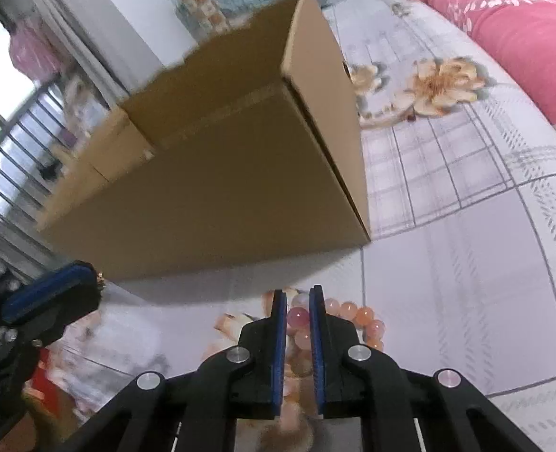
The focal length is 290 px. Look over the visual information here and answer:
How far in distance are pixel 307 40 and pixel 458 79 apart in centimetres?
13.7

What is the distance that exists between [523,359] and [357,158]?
0.499 feet

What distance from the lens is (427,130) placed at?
0.598 feet

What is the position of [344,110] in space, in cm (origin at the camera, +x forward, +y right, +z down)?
(18.2, 4.4, -7.7)

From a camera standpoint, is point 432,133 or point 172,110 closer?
point 432,133

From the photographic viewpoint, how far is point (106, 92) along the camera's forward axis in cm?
155.4

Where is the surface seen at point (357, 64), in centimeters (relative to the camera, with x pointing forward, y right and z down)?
(29.7, 9.1, -19.0)

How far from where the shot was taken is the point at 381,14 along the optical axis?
1.128 ft

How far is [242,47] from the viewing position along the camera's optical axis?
0.273m

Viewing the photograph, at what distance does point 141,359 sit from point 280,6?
35.1 centimetres

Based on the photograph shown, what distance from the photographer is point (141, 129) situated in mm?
376

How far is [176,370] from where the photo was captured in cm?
19.0

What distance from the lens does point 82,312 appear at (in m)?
0.108

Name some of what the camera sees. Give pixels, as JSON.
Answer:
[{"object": "peach-pink bead bracelet", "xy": [365, 316]}, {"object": "pink quilt", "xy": [536, 37]}]

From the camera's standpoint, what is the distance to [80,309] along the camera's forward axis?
0.352ft

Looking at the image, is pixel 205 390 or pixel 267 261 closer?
pixel 205 390

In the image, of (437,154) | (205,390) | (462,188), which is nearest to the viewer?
(205,390)

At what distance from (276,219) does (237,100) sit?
0.235 metres
